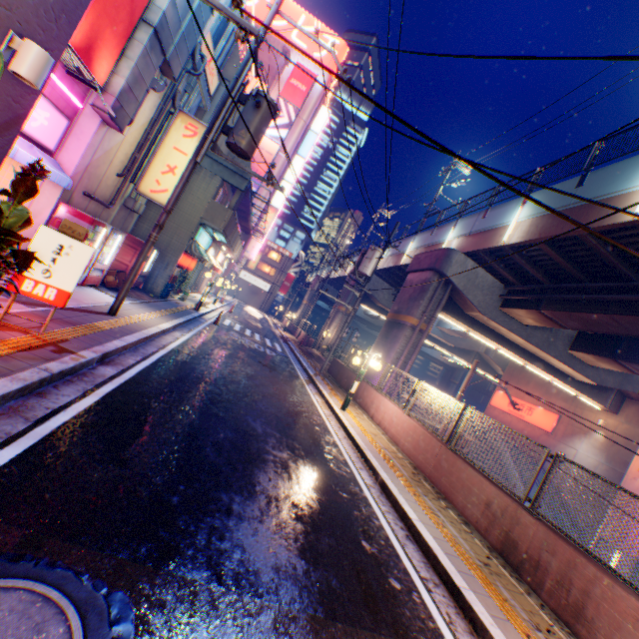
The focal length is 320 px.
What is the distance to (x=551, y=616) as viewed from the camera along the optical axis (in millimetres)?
4859

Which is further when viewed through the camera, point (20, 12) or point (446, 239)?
point (446, 239)

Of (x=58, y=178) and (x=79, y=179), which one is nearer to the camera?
(x=58, y=178)

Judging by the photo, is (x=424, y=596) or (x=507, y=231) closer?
(x=424, y=596)

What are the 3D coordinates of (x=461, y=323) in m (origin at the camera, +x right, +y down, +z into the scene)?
(8.46, 0.27, 19.00)

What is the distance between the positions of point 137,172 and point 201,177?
434 centimetres

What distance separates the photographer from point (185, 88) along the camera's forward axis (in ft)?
37.2

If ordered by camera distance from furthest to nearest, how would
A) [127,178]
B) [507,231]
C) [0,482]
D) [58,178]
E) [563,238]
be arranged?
[507,231], [563,238], [127,178], [58,178], [0,482]

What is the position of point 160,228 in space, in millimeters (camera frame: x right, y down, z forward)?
(-4303, -2468, 8633)

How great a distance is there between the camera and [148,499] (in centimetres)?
345

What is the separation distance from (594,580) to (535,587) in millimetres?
969

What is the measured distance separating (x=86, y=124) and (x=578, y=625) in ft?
47.2

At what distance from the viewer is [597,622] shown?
4.48 metres

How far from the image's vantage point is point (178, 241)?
50.6 ft

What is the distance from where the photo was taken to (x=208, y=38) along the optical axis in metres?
10.9

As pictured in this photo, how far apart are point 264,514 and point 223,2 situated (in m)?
14.7

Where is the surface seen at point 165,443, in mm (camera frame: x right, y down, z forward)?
(-2212, 1783, 4582)

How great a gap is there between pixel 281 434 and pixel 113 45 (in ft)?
31.7

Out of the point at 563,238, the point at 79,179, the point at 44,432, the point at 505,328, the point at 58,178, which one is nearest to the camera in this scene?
the point at 44,432

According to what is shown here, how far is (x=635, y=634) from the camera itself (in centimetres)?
413

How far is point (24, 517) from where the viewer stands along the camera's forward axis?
2623 mm

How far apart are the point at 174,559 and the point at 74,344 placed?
175 inches

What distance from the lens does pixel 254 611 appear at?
112 inches
